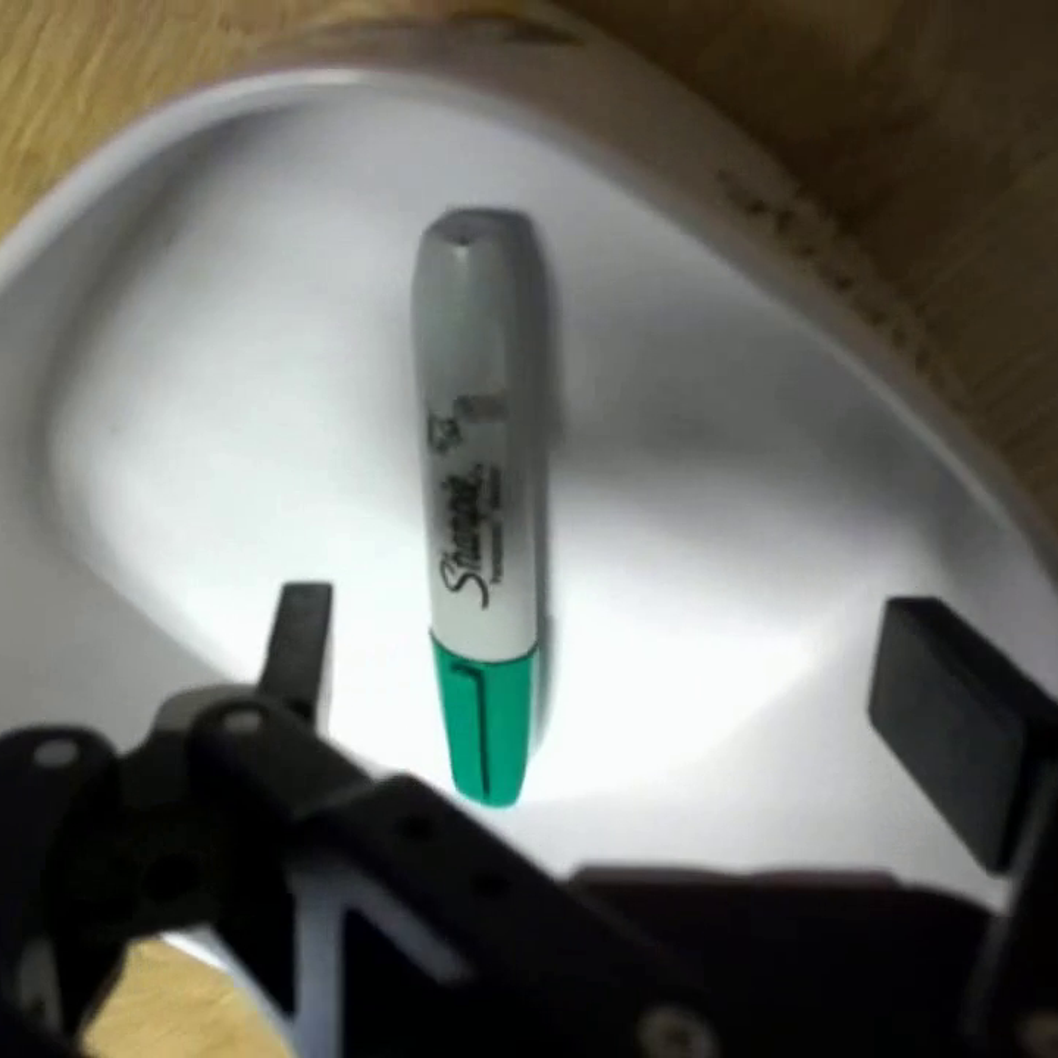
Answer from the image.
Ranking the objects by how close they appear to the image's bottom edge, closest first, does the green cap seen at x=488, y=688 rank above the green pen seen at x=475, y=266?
Yes.
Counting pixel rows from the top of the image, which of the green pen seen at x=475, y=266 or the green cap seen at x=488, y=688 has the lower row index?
The green pen.
